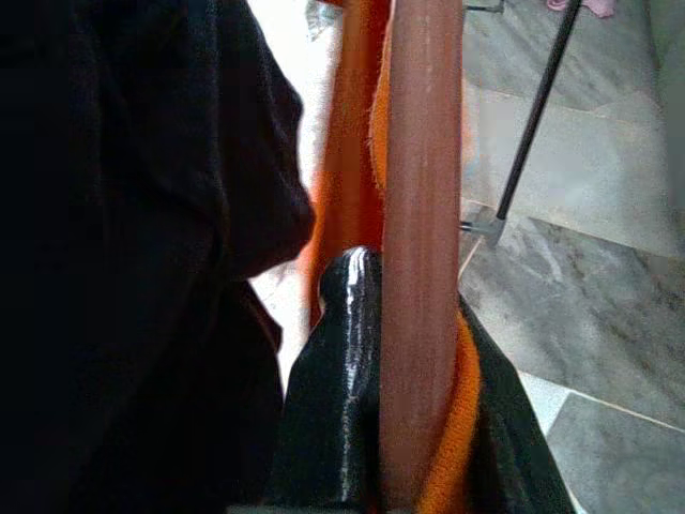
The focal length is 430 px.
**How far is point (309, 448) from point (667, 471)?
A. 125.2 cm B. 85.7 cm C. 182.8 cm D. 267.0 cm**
B

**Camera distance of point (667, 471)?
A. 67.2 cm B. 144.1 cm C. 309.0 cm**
A

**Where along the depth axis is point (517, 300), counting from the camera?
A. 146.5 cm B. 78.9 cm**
B

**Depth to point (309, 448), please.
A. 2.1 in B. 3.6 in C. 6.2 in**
A

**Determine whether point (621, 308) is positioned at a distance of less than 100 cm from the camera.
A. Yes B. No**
A

